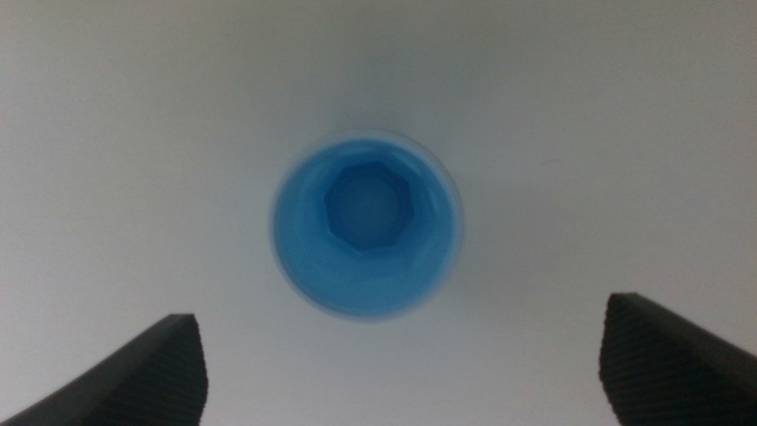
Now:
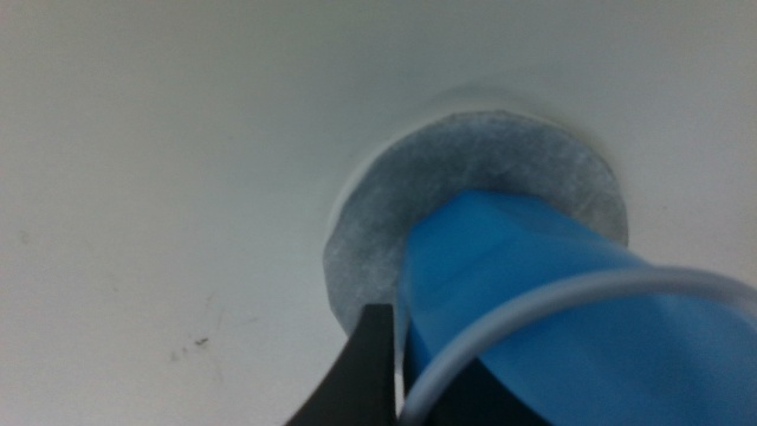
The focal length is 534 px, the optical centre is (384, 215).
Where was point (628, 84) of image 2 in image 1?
out of view
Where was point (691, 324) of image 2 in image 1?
out of view
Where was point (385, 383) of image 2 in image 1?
on the gripper
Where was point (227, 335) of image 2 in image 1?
out of view
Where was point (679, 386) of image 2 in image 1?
out of view
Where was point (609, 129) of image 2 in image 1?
out of view
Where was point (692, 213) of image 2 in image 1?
out of view
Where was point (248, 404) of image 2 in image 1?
out of view
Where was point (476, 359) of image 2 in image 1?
on the gripper
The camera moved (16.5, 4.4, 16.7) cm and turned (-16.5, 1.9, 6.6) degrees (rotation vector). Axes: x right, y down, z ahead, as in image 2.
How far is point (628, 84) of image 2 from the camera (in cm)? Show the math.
In image 1: out of view, so can't triangulate
Depth ≈ 13.4 cm
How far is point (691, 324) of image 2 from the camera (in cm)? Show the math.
In image 1: out of view, so can't triangulate
Depth ≈ 16.4 cm
